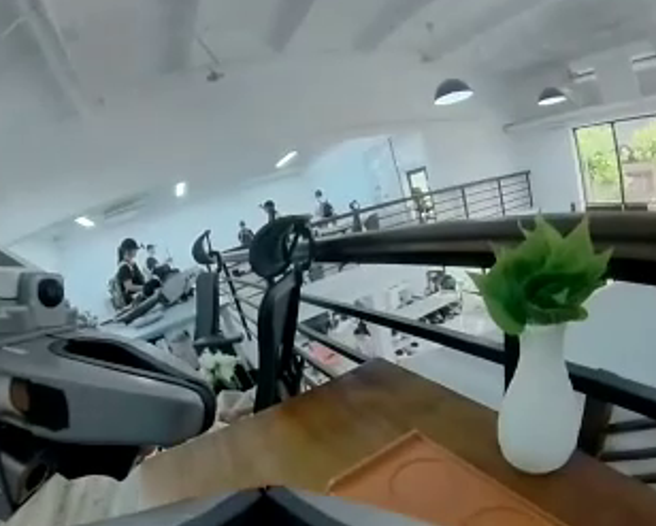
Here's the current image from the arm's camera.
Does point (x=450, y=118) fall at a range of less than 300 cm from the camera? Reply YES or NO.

NO

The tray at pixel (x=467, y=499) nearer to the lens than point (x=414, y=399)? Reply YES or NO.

YES

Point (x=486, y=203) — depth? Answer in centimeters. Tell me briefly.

Point (x=486, y=203) sits 634.0 cm from the camera.

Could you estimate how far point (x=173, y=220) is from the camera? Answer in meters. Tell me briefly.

The distance from the camera to point (x=173, y=220) is 4.645 m.

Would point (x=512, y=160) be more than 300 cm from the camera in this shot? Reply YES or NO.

YES

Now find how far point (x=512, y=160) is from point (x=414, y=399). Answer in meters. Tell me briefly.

The distance separating point (x=414, y=399) and point (x=512, y=160) is roughly 7.229 m.

